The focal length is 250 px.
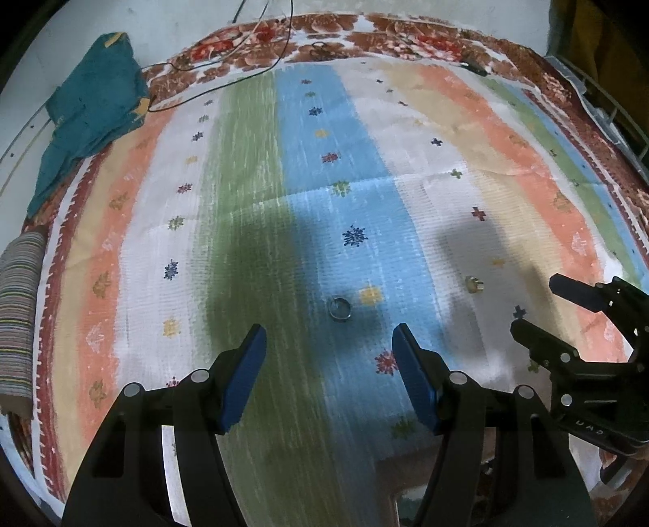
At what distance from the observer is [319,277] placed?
21.7cm

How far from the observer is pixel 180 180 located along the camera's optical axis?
27.6cm

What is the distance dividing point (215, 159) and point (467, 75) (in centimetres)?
63.1

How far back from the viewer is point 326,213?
245 millimetres

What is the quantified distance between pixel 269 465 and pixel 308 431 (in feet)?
0.148

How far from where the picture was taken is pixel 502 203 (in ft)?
0.793

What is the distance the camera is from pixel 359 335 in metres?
0.195

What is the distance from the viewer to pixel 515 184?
255 millimetres

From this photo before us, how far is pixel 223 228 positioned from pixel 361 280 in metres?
0.149

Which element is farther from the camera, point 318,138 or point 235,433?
point 318,138

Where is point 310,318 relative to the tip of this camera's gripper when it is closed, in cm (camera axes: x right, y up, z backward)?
(-1.5, -0.7, -7.0)

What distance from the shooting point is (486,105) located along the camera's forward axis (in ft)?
1.151

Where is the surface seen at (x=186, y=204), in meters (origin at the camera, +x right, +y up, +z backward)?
(-0.169, 0.075, -0.256)

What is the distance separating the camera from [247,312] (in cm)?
20.2

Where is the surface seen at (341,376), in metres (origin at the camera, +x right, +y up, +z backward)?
(0.010, -0.084, -0.180)

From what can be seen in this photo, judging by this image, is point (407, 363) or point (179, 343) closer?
point (407, 363)

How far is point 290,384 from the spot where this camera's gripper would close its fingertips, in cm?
7.8

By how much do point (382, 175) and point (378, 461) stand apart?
0.278 meters

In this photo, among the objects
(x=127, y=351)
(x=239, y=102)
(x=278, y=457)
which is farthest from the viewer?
(x=239, y=102)

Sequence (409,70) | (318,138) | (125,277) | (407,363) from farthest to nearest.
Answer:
(409,70) → (318,138) → (125,277) → (407,363)

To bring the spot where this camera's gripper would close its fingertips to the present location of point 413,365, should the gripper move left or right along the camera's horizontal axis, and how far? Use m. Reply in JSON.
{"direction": "right", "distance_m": 0.034}

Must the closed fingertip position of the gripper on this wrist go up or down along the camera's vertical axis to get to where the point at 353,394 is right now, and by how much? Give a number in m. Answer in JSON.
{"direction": "down", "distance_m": 0.063}

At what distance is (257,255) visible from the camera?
8.93 inches

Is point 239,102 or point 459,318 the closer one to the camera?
point 459,318

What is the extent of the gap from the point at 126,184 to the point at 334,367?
403 mm

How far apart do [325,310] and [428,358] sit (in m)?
0.122

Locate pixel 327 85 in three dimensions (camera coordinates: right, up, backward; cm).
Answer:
(-0.2, 32.8, -36.3)
